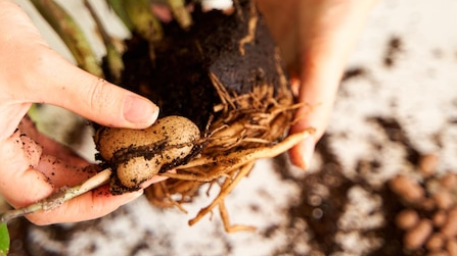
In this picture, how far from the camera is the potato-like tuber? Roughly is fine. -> 412 mm.
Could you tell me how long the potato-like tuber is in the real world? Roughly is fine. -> close to 48 mm
